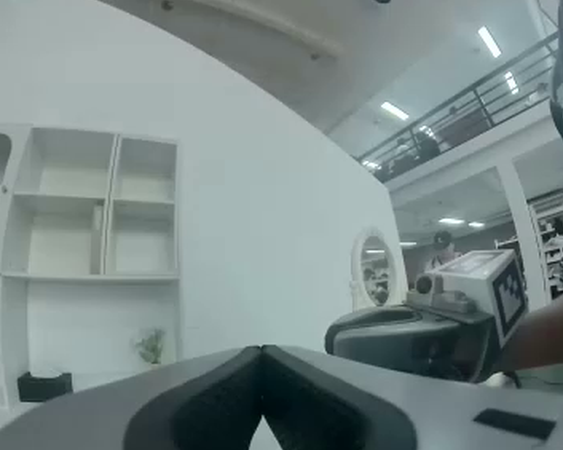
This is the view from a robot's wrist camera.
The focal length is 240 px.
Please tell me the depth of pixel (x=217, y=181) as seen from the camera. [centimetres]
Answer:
Close to 139.7 centimetres.
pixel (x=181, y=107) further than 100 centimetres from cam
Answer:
yep
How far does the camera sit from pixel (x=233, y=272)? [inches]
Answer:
It's roughly 50.6 inches from the lens.
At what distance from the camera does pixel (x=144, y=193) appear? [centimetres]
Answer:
I'd say 113.9 centimetres.
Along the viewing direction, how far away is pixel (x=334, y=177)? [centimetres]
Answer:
It's about 202.9 centimetres away.
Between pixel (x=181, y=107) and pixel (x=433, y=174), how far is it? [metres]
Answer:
Looks like 4.825 metres.
